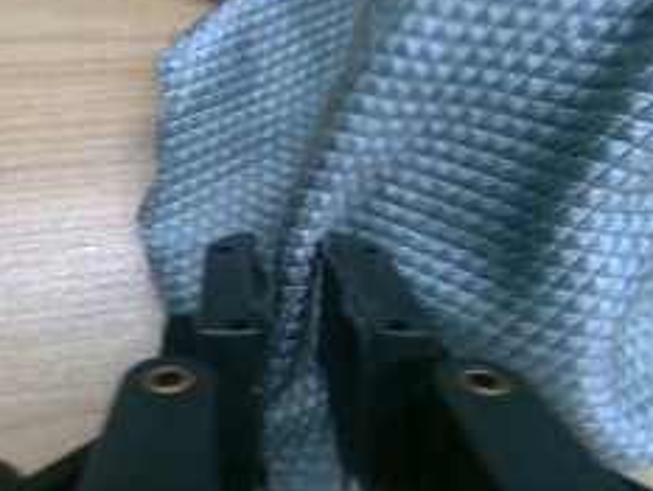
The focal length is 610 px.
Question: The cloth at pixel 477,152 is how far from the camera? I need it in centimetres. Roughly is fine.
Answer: 10 centimetres

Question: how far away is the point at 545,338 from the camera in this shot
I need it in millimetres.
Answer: 95 millimetres

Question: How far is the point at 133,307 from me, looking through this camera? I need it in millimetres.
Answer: 112 millimetres

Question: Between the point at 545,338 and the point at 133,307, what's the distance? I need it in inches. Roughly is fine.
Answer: 3 inches

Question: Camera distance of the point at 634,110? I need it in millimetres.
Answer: 91 millimetres

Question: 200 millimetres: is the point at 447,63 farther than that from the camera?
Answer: nope

